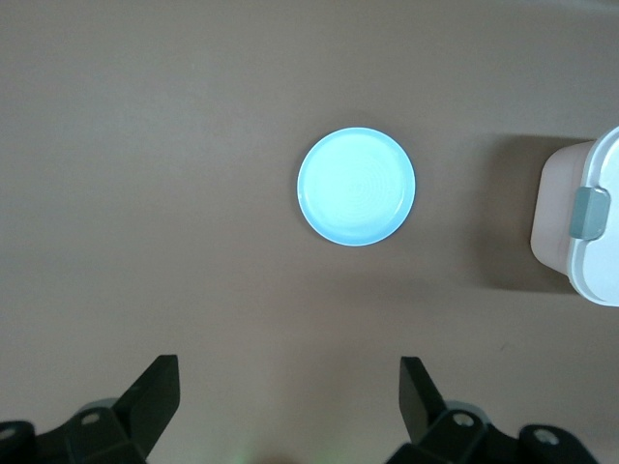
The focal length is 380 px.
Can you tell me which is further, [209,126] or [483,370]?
[483,370]

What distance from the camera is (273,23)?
1.858ft

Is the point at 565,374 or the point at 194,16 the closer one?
the point at 194,16

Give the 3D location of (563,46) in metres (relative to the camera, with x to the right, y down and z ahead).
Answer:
(0.388, -0.293, 0.575)

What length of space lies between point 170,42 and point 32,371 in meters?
0.607

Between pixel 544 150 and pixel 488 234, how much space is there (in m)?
0.159

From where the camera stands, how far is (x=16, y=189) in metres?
0.602

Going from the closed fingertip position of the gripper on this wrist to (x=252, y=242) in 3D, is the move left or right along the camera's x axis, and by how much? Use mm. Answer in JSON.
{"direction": "left", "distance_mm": 88}

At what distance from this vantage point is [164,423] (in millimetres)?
136

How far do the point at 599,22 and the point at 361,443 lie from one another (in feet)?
2.606

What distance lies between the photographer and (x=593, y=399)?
0.672 m

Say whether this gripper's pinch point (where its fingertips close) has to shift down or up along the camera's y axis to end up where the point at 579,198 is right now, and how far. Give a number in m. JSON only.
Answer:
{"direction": "up", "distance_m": 0.109}

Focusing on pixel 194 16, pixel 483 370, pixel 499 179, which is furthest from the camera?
pixel 483 370

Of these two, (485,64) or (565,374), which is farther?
(565,374)

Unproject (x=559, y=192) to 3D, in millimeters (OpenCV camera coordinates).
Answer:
(356, -63, 536)

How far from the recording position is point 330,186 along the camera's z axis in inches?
23.71

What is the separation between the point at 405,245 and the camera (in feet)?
2.044

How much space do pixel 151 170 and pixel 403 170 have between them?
403 mm

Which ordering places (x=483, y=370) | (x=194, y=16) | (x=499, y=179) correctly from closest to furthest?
(x=194, y=16) < (x=499, y=179) < (x=483, y=370)

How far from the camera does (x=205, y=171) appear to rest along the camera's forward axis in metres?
0.601

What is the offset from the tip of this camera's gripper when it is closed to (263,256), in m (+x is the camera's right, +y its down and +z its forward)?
(-0.071, -0.028, 0.460)

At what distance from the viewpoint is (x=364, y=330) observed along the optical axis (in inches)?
25.44

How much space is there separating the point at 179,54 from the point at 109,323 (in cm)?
45.8

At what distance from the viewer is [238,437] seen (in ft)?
2.221

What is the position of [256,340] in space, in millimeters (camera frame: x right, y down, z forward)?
(-96, 181, 648)

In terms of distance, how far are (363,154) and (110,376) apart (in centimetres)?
58.0

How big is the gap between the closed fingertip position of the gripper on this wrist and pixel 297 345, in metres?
0.502
